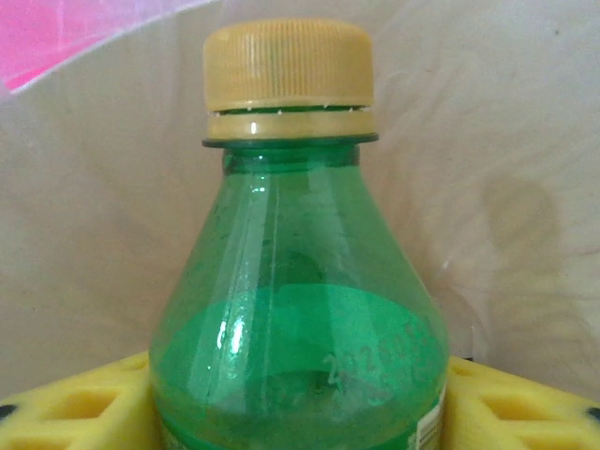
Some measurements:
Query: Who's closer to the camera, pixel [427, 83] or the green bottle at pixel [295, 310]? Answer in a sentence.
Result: In this photo, of pixel [427, 83] and the green bottle at pixel [295, 310], the one closer to the camera is the green bottle at pixel [295, 310].
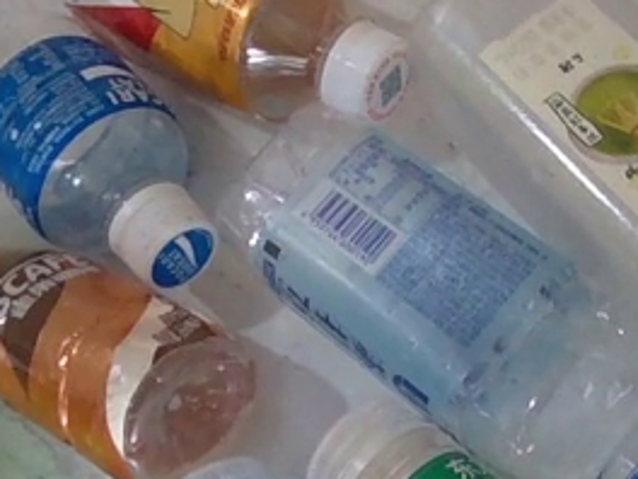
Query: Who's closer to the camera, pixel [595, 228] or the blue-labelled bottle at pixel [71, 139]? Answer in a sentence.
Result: In this photo, of pixel [595, 228] and the blue-labelled bottle at pixel [71, 139], the one closer to the camera is pixel [595, 228].
